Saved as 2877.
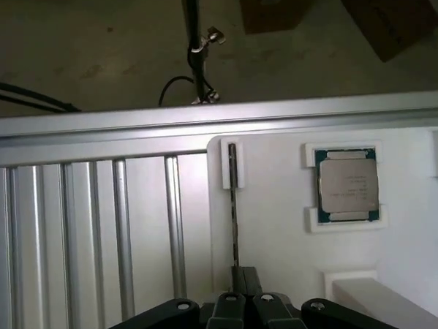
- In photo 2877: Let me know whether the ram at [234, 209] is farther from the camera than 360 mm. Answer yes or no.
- no
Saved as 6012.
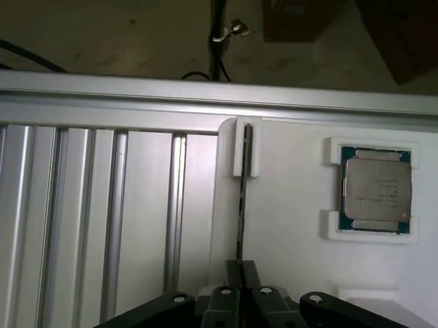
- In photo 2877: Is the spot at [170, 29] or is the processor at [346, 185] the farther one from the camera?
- the spot at [170, 29]
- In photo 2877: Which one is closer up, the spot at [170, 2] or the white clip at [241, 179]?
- the white clip at [241, 179]
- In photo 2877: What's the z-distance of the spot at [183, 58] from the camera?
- approximately 1082 mm
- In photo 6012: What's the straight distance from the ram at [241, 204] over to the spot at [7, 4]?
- approximately 1358 mm
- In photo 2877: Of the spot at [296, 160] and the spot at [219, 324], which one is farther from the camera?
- the spot at [296, 160]
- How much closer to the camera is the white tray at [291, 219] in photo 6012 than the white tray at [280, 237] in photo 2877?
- 28 mm
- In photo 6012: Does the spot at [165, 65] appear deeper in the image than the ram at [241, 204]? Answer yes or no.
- yes
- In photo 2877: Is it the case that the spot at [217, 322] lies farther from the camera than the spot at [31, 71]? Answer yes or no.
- no
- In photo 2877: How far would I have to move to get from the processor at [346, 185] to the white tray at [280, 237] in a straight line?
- approximately 60 mm
